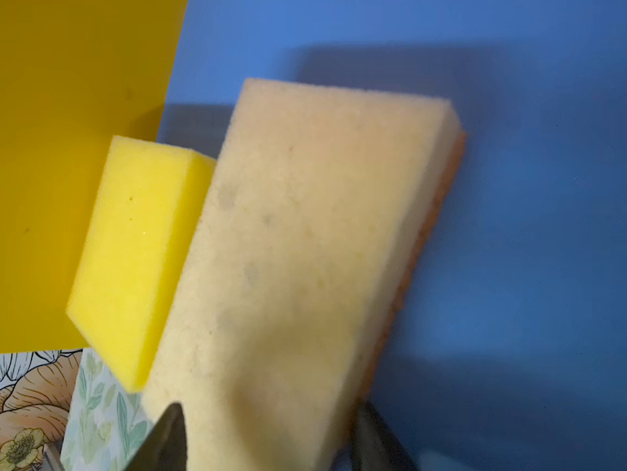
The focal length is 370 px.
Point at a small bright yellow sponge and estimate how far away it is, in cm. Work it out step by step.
Location: (155, 177)
Opposite edges: (100, 356), (166, 145)
Apparent size = sqrt((166 - 100)^2 + (356 - 145)^2) = 221 px
Physical size: about 8.4 cm
Depth = focal length * physical size / apparent size = 370 * 8.4 / 221 = 14.1 cm
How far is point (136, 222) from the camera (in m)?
0.147
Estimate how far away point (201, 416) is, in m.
0.110
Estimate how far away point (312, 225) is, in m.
0.094
